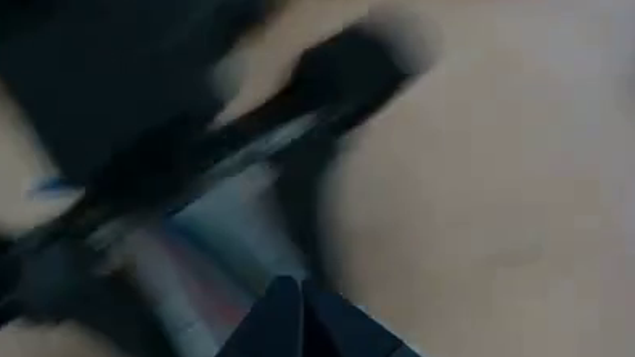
What's the as-the-crow-flies distance from the spot at pixel 545,155 to the spot at pixel 566,66 (cm)? Digits only. -> 6.6
Between the spot at pixel 55,205 and the spot at pixel 563,127, what's the distance (cm)? Digits only. -> 25.6
I want to know how far the spot at pixel 52,304 is from the spot at pixel 503,68. Report lengths in cm. Digits only. -> 25.6
What's the distance to the spot at pixel 45,285 from the camera position (cm)? Digits only. -> 14.0
what is distance of the spot at pixel 545,155 to the camera
Report lengths in cm. Digits only. -> 26.2
